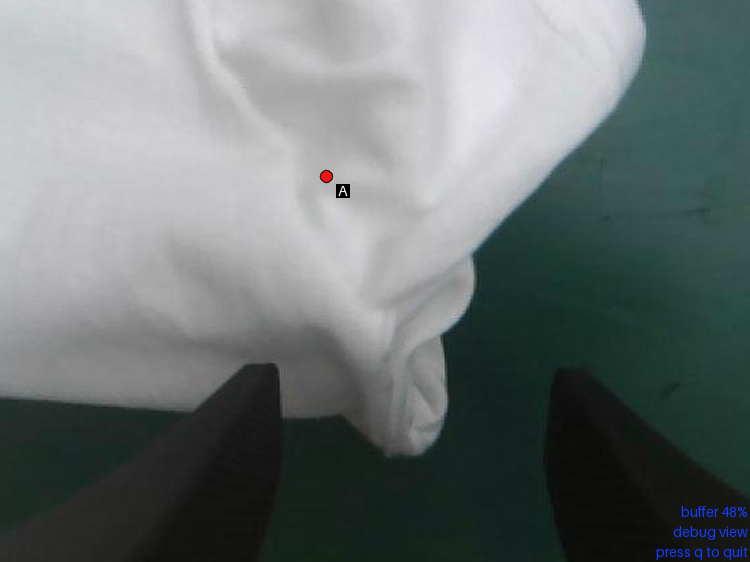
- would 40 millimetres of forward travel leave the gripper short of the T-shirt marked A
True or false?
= false
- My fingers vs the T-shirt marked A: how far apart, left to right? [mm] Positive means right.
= -16
